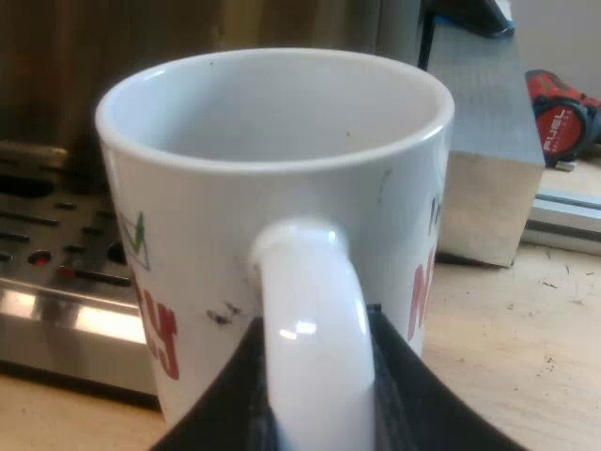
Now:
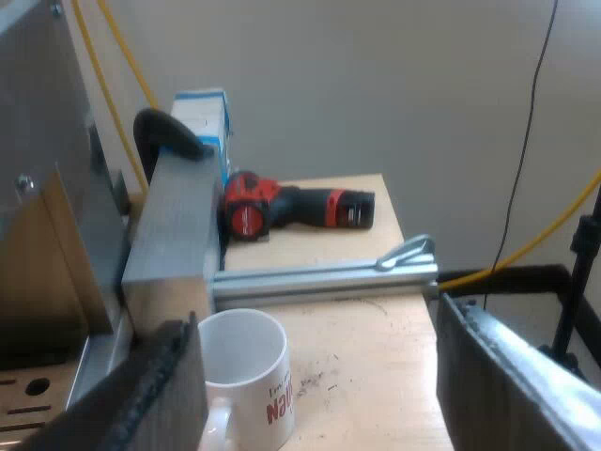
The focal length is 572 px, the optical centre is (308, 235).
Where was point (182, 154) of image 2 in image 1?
[468, 30]
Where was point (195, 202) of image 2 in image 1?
[503, 80]
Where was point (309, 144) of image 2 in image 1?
hidden
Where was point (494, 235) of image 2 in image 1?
out of view
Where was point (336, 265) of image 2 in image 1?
out of view
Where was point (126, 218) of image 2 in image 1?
hidden
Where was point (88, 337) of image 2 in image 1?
hidden
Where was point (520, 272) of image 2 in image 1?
out of view
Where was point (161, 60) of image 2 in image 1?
out of view
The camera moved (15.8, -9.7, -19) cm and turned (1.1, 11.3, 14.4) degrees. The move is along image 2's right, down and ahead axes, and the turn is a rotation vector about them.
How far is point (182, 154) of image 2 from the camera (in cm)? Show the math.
Same point in image 1: (468, 30)
Lens distortion: small
With the camera's turn undone = (468, 30) rotated by (-1.1, -11.3, -14.4) degrees = (300, 29)
Shift in y = 29 - 154 = -125 px
Pixels from centre = 29 - 235 = -206 px
Depth = (focal length * move down - pixels from centre * move ahead) / shift = (572 * (-9.7) - (-206) * (-19)) / (-125) = (-5548.4 - 3914) / (-125) = -9462.4 / (-125) = 75.7 cm
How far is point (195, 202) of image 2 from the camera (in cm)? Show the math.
Same point in image 1: (503, 80)
Lens distortion: small
With the camera's turn undone = (503, 80) rotated by (-1.1, -11.3, -14.4) degrees = (343, 70)
Shift in x = 343 - 195 = 148 px
Pixels from centre = 343 - 308 = 35 px
Depth = (focal length * move right - pixels from centre * move ahead) / shift = (572 * 15.8 - 35 * (-19)) / 148 = (9037.6 - (-665)) / 148 = 9702.6 / 148 = 65.6 cm
